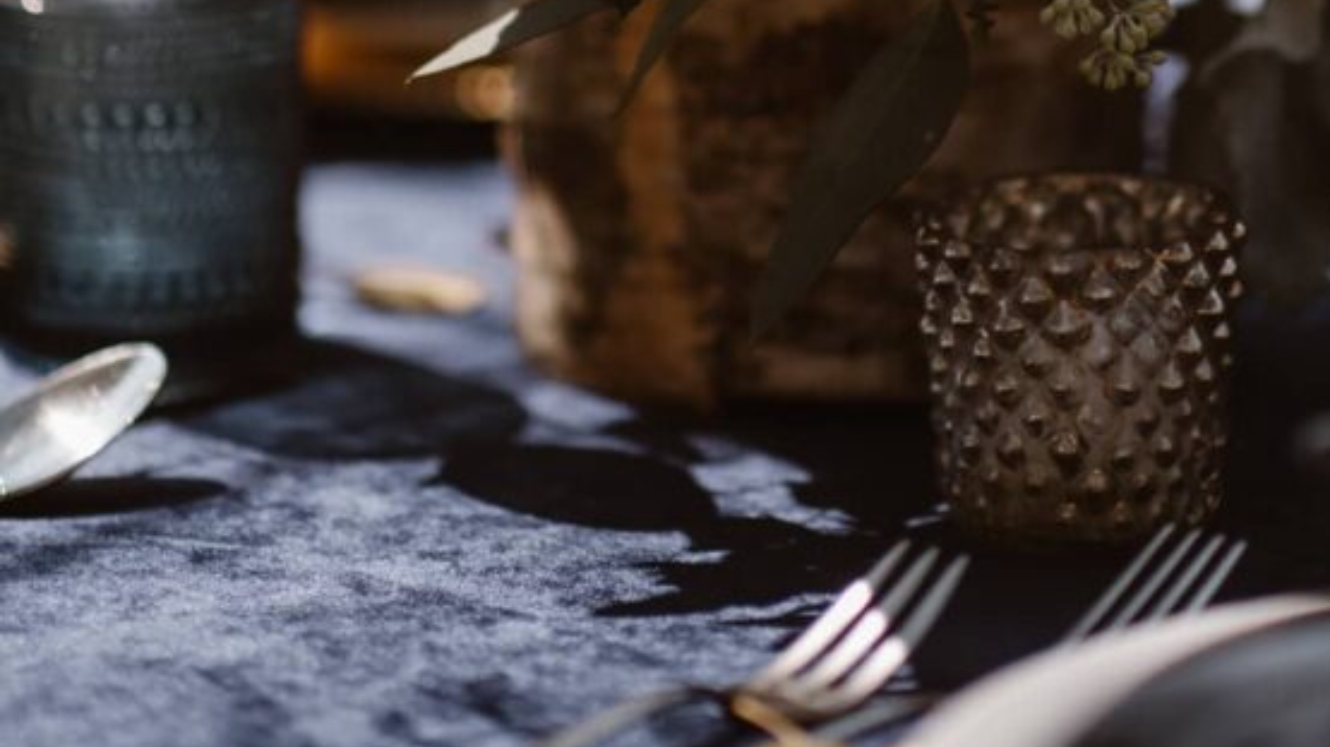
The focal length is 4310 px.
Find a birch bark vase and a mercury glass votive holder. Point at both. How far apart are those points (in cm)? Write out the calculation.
Birch bark vase: pixel (738, 154), depth ≈ 105.3 cm
Mercury glass votive holder: pixel (1081, 354), depth ≈ 92.9 cm
Gap across the image ≈ 8.2 cm
Depth gap = 105.3 − 92.9 = 12.4 cm
Total distance = √(gap across the image² + depth gap²) = √(8.2² + 12.4²) = 14.9 cm
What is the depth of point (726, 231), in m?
1.057
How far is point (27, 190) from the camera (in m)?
1.082
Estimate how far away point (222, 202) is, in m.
1.081
